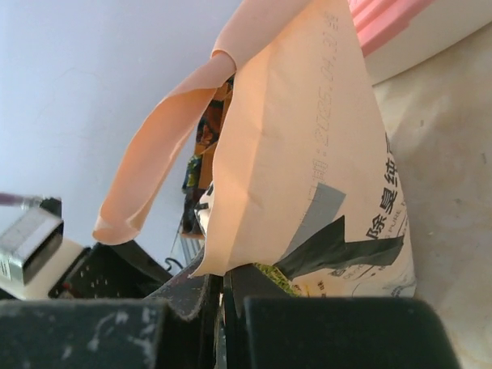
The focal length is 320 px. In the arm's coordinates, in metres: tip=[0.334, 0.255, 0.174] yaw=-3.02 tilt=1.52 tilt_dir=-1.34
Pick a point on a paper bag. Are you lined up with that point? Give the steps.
Paper bag: at (309, 204)
Where the gripper would land if it went straight down: (405, 276)
Gap right in the image ≈ 0.050 m (measured in the arm's xy plane; from this camera angle, the point appears left of the landing spot)
Gap up in the image ≈ -0.006 m (measured in the arm's xy plane; from this camera angle, the point appears above the landing spot)
Image right, in the arm's axes = (cos(yaw), sin(yaw)) = (cos(-3.02), sin(-3.02)) = (-0.993, -0.121)
Image up, in the arm's axes = (-sin(yaw), cos(yaw)) = (0.121, -0.993)
Move = gap right × image right + gap up × image up = 0.050 × (-0.993, -0.121) + (-0.006) × (0.121, -0.993) = (-0.050, 0.000) m
Target = tip + move = (0.334, 0.255) + (-0.050, 0.000) = (0.284, 0.255) m
Length of the move = √((-0.050)² + 0.000²) = 0.050 m
Lined up (within 0.02 m)? 0.050 ≥ 0.02, so no
